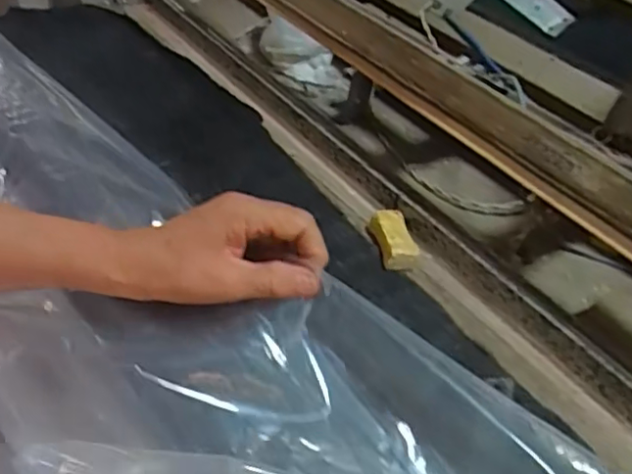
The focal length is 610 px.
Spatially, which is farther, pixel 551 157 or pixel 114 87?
pixel 114 87

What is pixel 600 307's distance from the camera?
17.38 inches

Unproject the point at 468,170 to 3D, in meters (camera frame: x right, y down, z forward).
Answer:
(0.138, -0.061, 0.584)

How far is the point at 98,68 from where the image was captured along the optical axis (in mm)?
577

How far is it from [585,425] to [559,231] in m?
0.165

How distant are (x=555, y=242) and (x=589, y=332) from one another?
0.109 metres

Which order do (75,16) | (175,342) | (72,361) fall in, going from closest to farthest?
(72,361) → (175,342) → (75,16)

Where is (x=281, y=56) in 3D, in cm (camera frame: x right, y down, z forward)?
(-3.6, -18.8, 63.2)

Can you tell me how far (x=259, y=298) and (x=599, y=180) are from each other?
0.211 m

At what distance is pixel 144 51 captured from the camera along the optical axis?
0.617 m

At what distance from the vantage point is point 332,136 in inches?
20.84

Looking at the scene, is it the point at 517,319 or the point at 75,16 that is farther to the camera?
the point at 75,16

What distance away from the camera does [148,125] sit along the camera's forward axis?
536mm

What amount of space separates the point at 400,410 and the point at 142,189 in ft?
0.829

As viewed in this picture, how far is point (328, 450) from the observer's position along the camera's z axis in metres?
0.347

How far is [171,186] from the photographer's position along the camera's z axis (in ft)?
1.563

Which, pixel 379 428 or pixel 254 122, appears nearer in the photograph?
pixel 379 428

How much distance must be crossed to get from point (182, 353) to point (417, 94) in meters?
0.250

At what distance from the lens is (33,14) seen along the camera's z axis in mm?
632

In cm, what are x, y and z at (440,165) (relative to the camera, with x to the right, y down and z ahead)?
(11.2, -6.5, 58.0)

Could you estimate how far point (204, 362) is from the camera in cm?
35.2

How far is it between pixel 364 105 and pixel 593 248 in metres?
0.224

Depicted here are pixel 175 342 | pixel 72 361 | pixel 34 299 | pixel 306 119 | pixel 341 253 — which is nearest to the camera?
pixel 72 361
